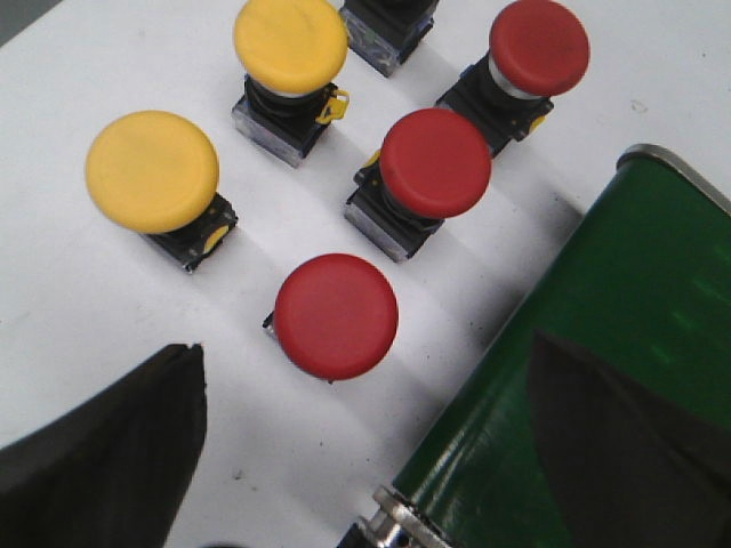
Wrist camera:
The depth of the spot at pixel (x=218, y=442) is 0.223 m.
Going straight from the spot at pixel (x=626, y=307) to the spot at pixel (x=620, y=312) covers 0.003 m.
The spot at pixel (x=218, y=442) lies at a distance from the spot at pixel (x=328, y=239) of about 0.095 m.
Between the spot at pixel (x=577, y=453) and the spot at pixel (x=328, y=239), the one that lies farther from the camera is the spot at pixel (x=328, y=239).
